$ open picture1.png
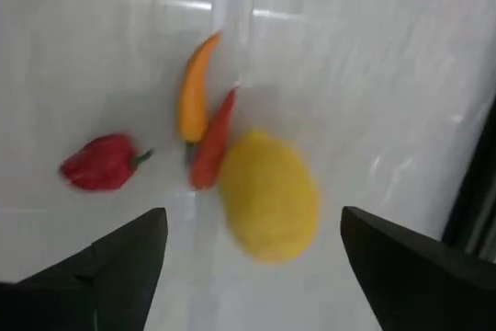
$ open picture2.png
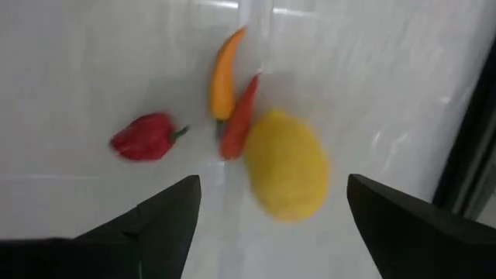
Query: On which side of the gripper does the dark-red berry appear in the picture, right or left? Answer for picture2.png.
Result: left
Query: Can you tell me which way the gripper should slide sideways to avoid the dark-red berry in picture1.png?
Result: right
